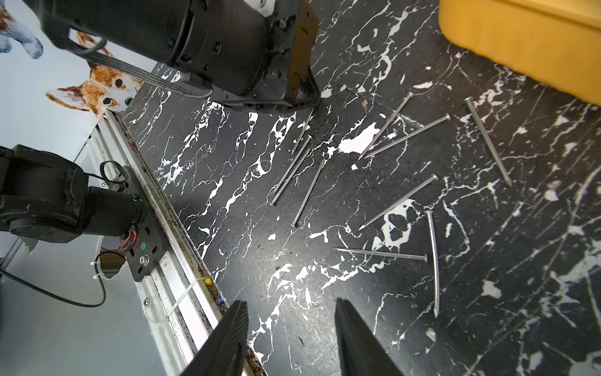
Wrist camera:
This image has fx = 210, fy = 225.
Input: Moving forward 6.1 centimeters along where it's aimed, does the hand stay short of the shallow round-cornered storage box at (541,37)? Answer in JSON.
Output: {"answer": true}
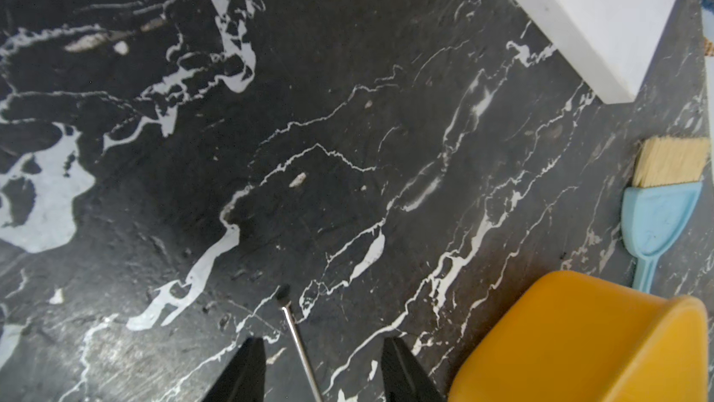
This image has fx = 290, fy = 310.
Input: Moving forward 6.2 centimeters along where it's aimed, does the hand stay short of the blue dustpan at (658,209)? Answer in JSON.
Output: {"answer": true}
